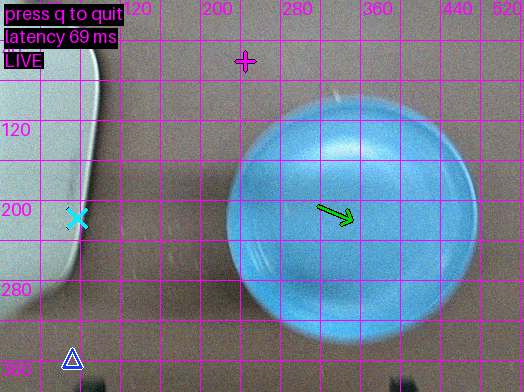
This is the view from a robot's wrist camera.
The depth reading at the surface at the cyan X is 39 centimeters.
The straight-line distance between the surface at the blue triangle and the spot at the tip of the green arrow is 28 centimeters.
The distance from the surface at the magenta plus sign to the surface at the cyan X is 19 centimeters.
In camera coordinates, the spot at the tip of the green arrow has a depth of 40 centimeters.
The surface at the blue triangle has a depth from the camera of 44 centimeters.
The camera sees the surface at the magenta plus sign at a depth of 39 centimeters.
